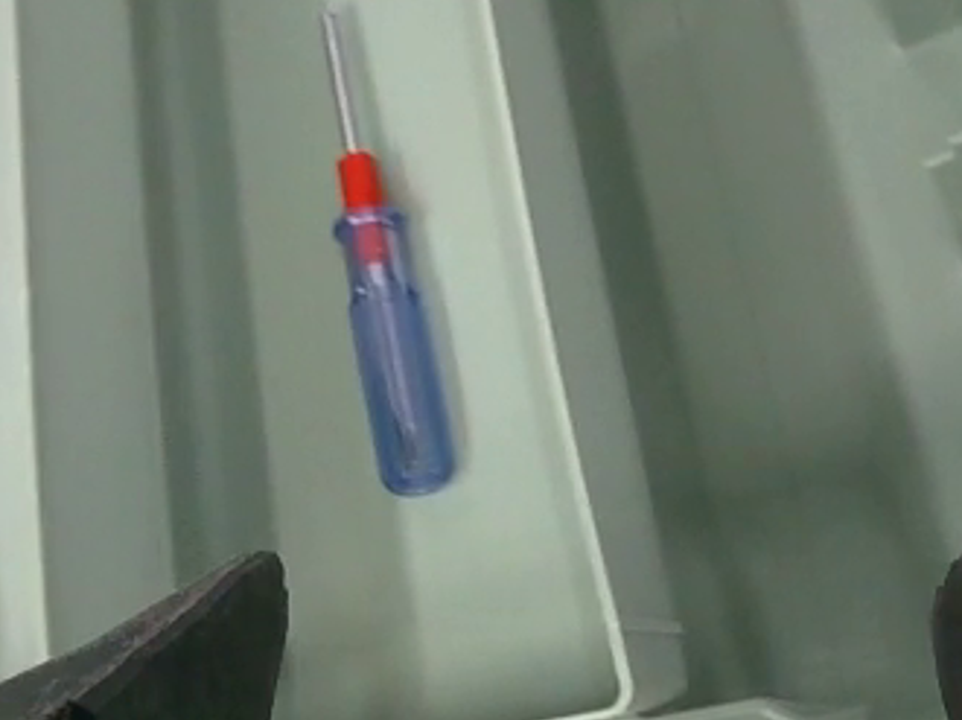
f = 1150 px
To center on the blue screwdriver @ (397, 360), the arm must translate left.
For the fingertips to be even with the blue screwdriver, the arm must advance 0.171 m.
